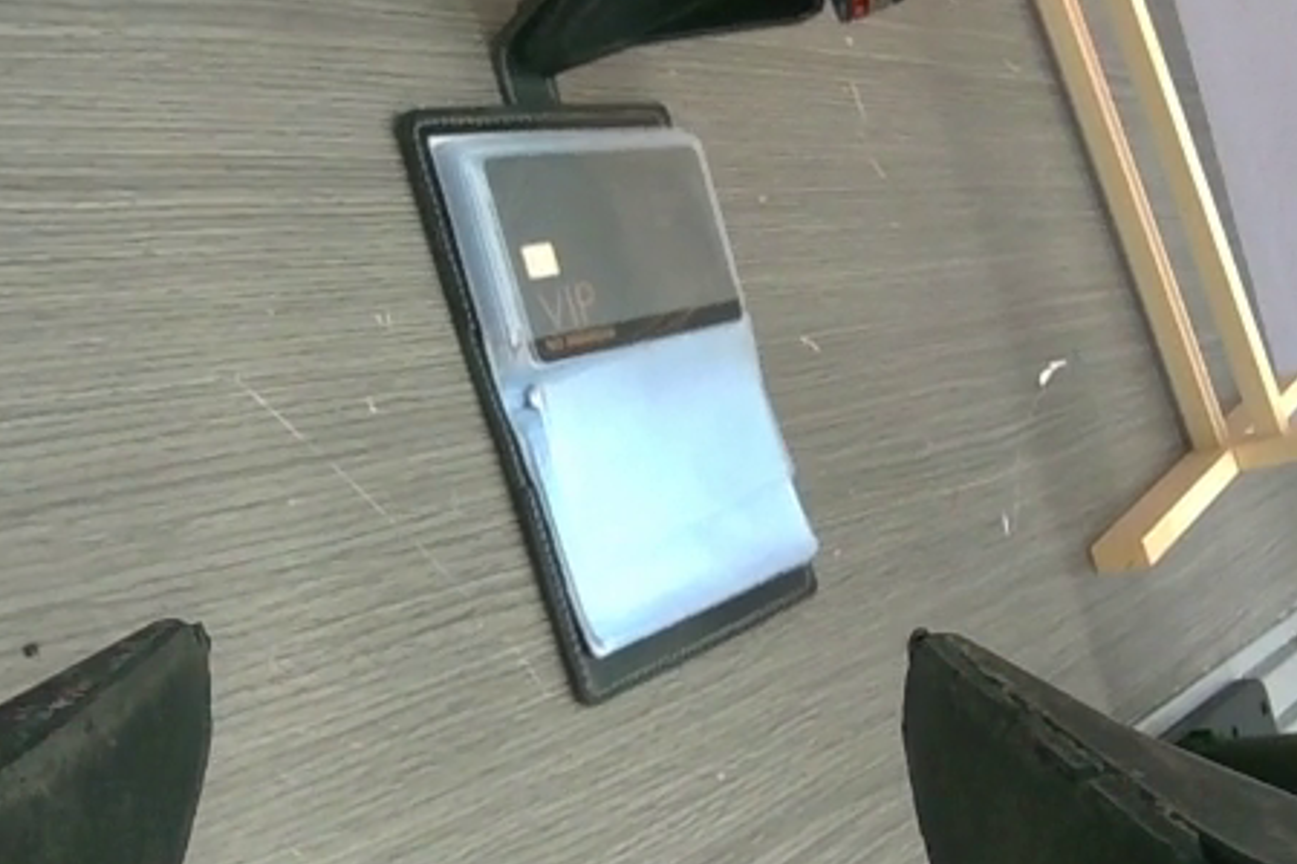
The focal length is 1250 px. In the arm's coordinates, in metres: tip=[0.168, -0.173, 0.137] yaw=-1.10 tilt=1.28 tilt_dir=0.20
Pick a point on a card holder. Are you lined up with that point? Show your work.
Card holder: pixel (613, 663)
Going straight down, the gripper lands at: (121, 743)
Error right in the image ≈ 0.126 m
Error up in the image ≈ 0.029 m
Image right, in the arm's axes = (cos(yaw), sin(yaw)) = (cos(-1.10), sin(-1.10)) = (0.454, -0.891)
Image up, in the arm's axes = (-sin(yaw), cos(yaw)) = (0.891, 0.454)
Move = error right × image right + error up × image up = 0.126 × (0.454, -0.891) + 0.029 × (0.891, 0.454) = (0.083, -0.099) m
New position = tip + move = (0.168, -0.173) + (0.083, -0.099) = (0.251, -0.272) m
Length of the move = √(0.083² + (-0.099)²) = 0.129 m
Lined up (within 0.02 m)? 0.129 ≥ 0.02, so no
